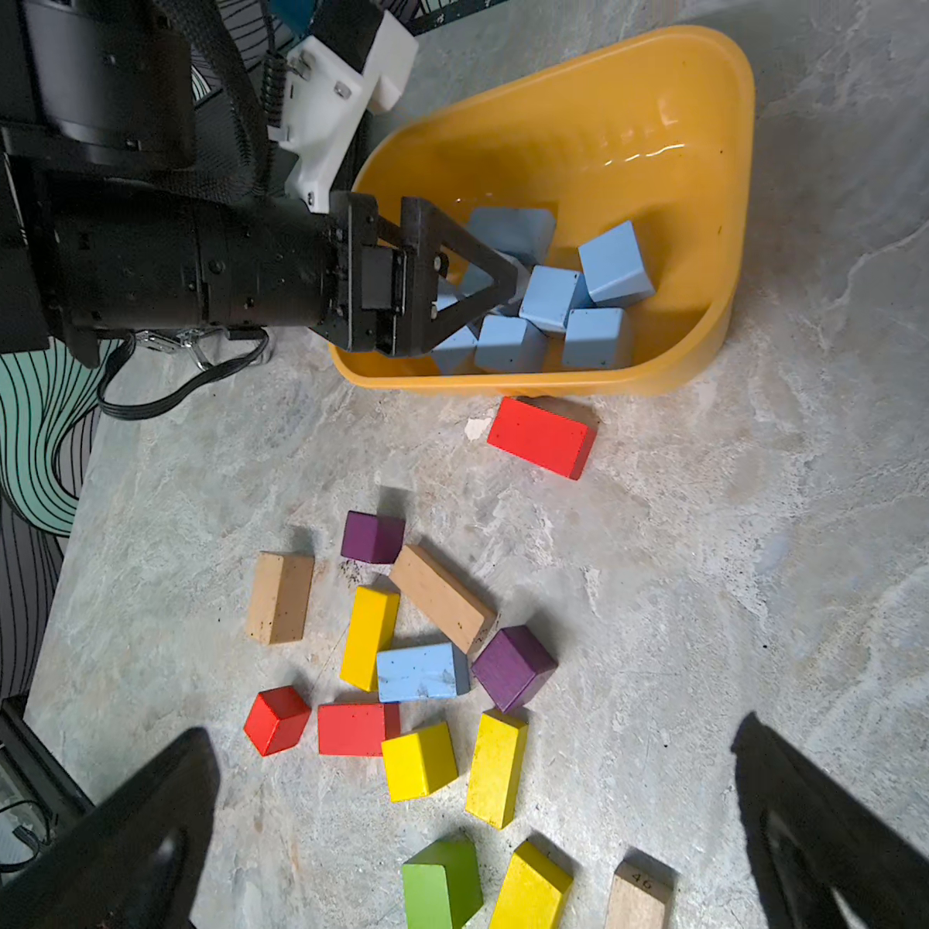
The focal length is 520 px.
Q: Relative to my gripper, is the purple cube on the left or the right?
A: Right.
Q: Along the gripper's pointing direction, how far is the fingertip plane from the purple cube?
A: 14 centimeters.
